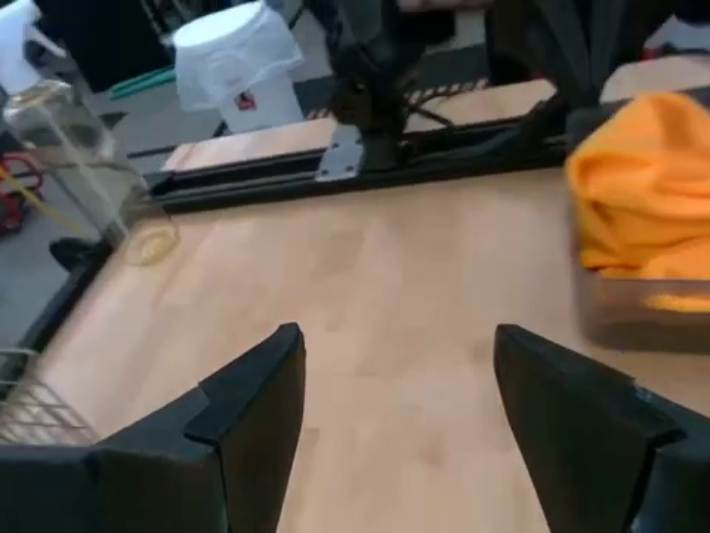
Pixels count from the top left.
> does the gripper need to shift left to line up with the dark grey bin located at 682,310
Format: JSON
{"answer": false}
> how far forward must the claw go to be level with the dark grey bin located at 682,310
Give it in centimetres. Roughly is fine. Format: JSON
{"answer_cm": 15}
